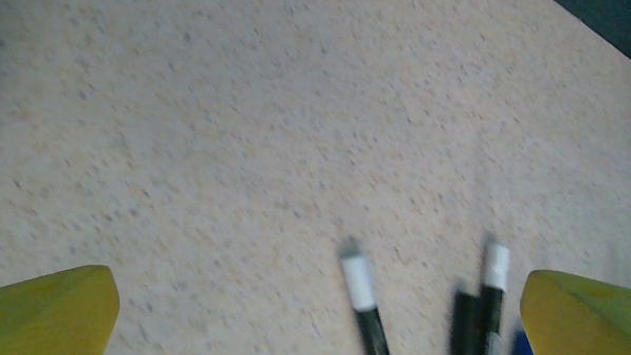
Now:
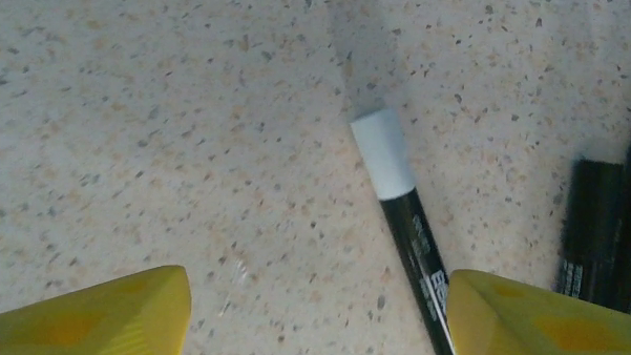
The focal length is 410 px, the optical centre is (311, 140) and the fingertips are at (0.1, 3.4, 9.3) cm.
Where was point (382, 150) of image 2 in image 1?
[361, 279]
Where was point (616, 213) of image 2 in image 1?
[476, 326]
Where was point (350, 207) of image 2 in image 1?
[335, 315]
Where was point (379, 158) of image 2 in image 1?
[359, 283]
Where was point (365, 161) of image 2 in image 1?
[349, 285]
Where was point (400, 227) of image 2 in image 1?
[366, 327]
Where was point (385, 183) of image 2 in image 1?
[361, 299]
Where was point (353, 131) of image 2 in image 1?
[342, 266]
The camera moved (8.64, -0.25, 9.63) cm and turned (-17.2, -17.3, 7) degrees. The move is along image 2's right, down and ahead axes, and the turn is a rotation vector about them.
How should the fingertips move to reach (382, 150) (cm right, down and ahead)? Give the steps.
In image 1: (361, 279)
Lens distortion: small
With the camera's turn undone = (361, 279) rotated by (17.2, 17.3, -7) degrees = (500, 142)
Shift in x = 500 - 382 = 118 px
Pixels from centre = 500 - 311 = 189 px
Depth = (focal length * move right - pixels from centre * move ahead) / shift = (410 * 8.64 - 189 * 9.63) / 118 = (3542.4 - 1820.07) / 118 = 1722.33 / 118 = 14.6 cm
Right of the camera = (x - centre x) * depth / focal length = (382 - 311) * 14.6 / 410 = 2.5 cm
Down from the camera = (y - centre y) * depth / focal length = (150 - 140) * 14.6 / 410 = 0.4 cm
From the fingertips = (right, down, depth) - fingertips = (2.5, 0.4, 14.6) - (0.1, 3.4, 9.3) = (2.4, -3.0, 5.3) cm
Would closing now pinch that exact spot? no
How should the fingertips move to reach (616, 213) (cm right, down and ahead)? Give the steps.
In image 1: (476, 326)
Lens distortion: small
With the camera's turn undone = (476, 326) rotated by (17.2, 17.3, -7) degrees = (640, 181)
Shift in y = 181 - 213 = -32 px
Pixels from centre = 181 - 140 = 41 px
Depth = (focal length * move down - pixels from centre * move ahead) / shift = (410 * (-0.25) - 41 * 9.63) / (-32) = (-102.5 - 394.83) / (-32) = -497.33 / (-32) = 15.5 cm
Right of the camera ~ 11.7 cm
Down from the camera ~ 2.8 cm
From the fingertips = (right, down, depth) - fingertips = (11.7, 2.8, 15.5) - (0.1, 3.4, 9.3) = (11.6, -0.6, 6.2) cm
Would closing now pinch that exact spot? no
